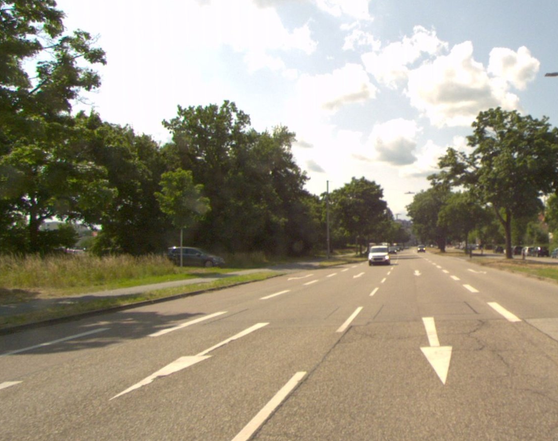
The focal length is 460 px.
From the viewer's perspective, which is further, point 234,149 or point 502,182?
point 234,149

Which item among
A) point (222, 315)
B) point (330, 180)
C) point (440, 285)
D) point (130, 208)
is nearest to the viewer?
point (222, 315)

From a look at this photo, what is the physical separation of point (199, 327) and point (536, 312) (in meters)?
7.94

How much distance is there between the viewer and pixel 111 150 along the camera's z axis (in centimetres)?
3730

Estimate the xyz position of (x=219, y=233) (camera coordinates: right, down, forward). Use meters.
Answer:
(-4.40, 1.18, 43.37)

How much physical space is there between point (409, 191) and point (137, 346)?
4821 centimetres

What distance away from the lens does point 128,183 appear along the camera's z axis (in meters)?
38.6

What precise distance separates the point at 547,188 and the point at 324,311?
26.9 metres

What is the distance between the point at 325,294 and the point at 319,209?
2109 inches

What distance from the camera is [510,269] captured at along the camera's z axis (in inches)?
936

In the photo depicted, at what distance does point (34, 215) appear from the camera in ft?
129

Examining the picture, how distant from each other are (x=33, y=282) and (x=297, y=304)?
11.7m

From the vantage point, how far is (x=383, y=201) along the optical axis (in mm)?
64111

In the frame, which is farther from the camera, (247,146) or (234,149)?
(234,149)

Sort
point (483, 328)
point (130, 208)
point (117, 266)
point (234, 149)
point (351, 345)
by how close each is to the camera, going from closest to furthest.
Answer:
point (351, 345) < point (483, 328) < point (117, 266) < point (130, 208) < point (234, 149)

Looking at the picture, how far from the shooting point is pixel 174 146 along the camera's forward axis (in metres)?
45.9

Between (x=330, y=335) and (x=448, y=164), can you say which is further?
(x=448, y=164)

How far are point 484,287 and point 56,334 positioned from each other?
13140mm

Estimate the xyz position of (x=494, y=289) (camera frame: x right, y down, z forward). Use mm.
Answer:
(7910, 2489, 15345)

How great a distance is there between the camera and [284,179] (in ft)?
207

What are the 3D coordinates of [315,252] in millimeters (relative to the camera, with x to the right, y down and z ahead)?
(6279, 4947, 73053)

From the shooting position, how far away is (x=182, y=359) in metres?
8.01

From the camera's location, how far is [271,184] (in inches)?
2015
